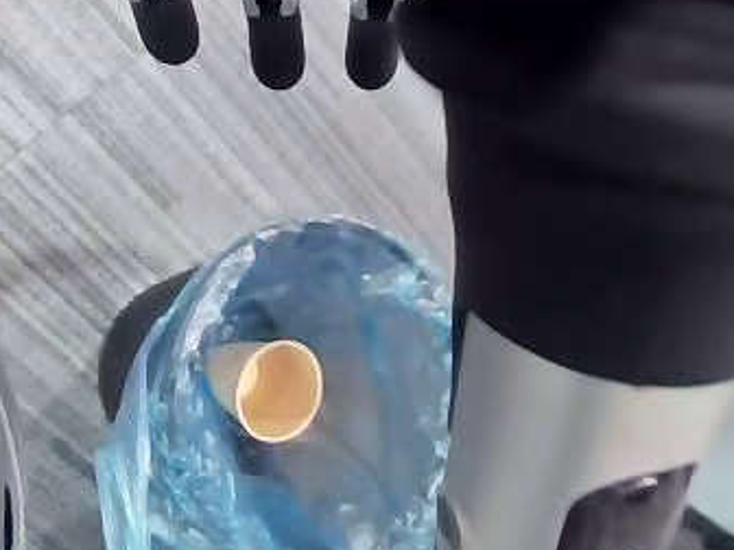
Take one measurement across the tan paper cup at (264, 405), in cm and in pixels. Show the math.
Real size ≈ 7.7 cm
Edge pixels: (264, 343), (264, 441)
Apparent size = 441 − 343 = 98 px
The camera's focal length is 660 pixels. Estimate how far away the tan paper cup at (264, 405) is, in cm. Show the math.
Depth = focal length × real size / apparent size = 660 × 7.7 / 98 = 51.9 cm
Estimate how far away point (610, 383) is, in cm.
6.6
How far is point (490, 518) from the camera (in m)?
0.082
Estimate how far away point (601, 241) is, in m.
0.060
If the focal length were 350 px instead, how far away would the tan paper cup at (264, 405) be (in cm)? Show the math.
Depth = focal length × real size / apparent size = 350 × 7.7 / 98 = 27.5 cm
